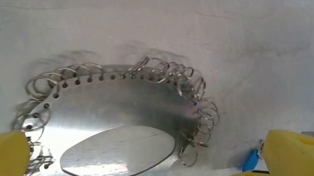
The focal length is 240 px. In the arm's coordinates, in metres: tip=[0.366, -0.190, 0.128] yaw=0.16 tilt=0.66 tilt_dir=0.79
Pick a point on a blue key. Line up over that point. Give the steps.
Blue key: pixel (250, 159)
Spot straight below the gripper: (71, 90)
Offset right in the picture ≈ 0.220 m
Offset up in the picture ≈ -0.121 m
Picture right, in the arm's axes = (cos(yaw), sin(yaw)) = (cos(0.16), sin(0.16)) = (0.987, 0.159)
Picture up, in the arm's axes = (-sin(yaw), cos(yaw)) = (-0.159, 0.987)
Move = offset right * picture right + offset up * picture up = 0.220 * (0.987, 0.159) + (-0.121) * (-0.159, 0.987) = (0.236, -0.084) m
New position = tip + move = (0.366, -0.190) + (0.236, -0.084) = (0.602, -0.274) m
Length of the move = sqrt(0.236^2 + (-0.084)^2) = 0.251 m
Lined up already (within 0.02 m)? 0.251 >= 0.02, so no
